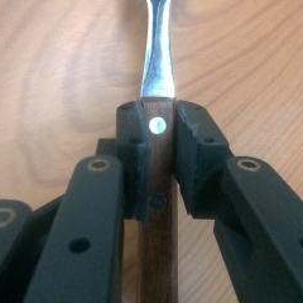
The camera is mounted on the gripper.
Which has the larger distance to the camera, the brown wooden handle at (159, 164) or the surface at (116, 191)?
=> brown wooden handle at (159, 164)
Find out if the surface at (66, 143) is farther than 6 centimeters from the camera
=> yes
What distance separates the surface at (293, 118) from the camera? Answer in cm. Number only.
=> 14.9
From where this photo was taken, how far away is the surface at (297, 19)? Answer in cm. Number only.
=> 15.1
How far into the scene is the surface at (114, 175), counting from the camera? Answer in cm. Number only.
=> 7.5
the depth at the surface at (142, 53)? Answer in cm. Number only.
=> 13.0
Could you check if the surface at (92, 54) is closer to the camera than 5 centimeters?
=> no
